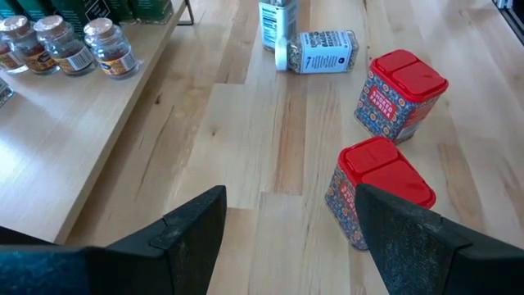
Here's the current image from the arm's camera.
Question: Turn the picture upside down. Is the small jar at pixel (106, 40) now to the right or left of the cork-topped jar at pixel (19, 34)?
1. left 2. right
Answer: 1

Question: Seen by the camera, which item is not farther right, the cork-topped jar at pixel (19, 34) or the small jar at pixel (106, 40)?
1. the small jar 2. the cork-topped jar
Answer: 2

